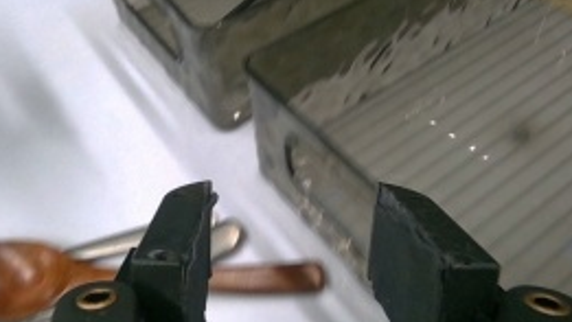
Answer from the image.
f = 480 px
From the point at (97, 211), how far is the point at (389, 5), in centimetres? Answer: My estimate is 18.9 centimetres.
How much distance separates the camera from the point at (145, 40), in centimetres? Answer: Around 32.2 centimetres.
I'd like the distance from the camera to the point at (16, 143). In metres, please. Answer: Depth: 0.287 metres.
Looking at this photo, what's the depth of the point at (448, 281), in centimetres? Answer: It's roughly 7.0 centimetres from the lens.
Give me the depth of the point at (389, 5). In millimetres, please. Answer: Estimated at 251 millimetres.
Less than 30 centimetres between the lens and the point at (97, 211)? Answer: Yes
